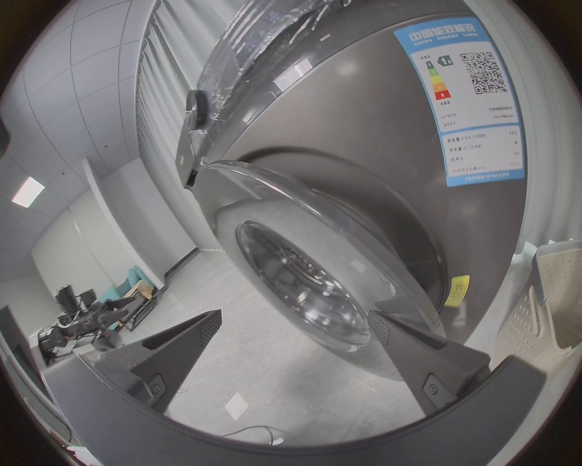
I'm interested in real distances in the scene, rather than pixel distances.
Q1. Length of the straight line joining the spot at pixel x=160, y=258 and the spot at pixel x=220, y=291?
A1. 289.8 cm

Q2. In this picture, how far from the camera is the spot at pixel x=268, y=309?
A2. 92.1 cm

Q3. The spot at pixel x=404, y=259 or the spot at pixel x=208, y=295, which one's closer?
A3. the spot at pixel x=404, y=259

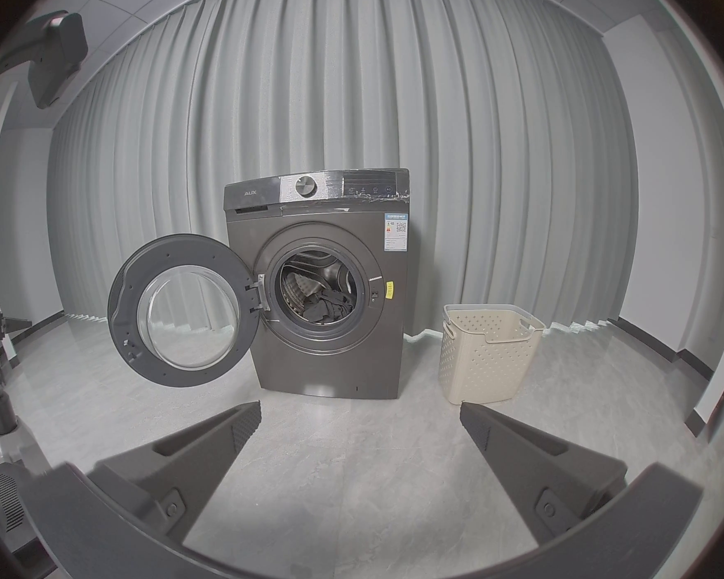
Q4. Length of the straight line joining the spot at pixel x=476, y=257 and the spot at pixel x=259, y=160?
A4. 138.7 cm

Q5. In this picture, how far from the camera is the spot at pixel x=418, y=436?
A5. 64.5 cm

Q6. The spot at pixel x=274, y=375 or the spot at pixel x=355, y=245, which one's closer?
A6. the spot at pixel x=355, y=245

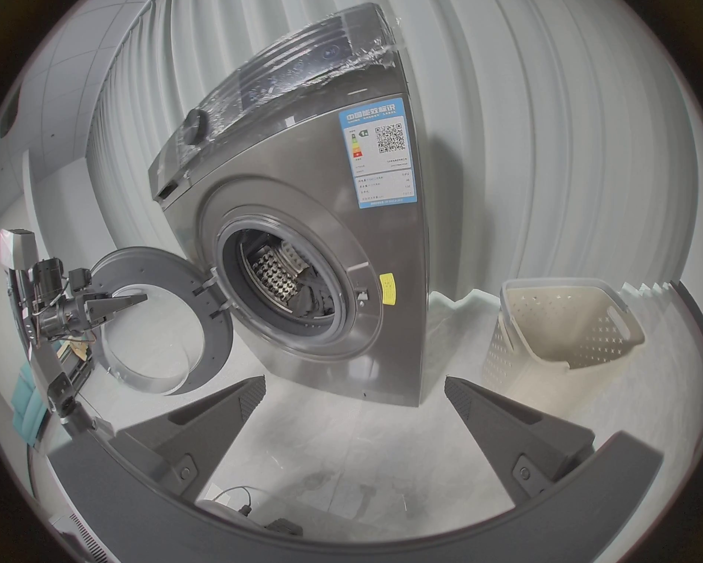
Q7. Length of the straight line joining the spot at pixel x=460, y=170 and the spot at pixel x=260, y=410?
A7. 113.9 cm

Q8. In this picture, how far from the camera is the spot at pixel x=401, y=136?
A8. 16.3 cm

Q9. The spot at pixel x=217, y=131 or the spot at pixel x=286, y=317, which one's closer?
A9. the spot at pixel x=217, y=131

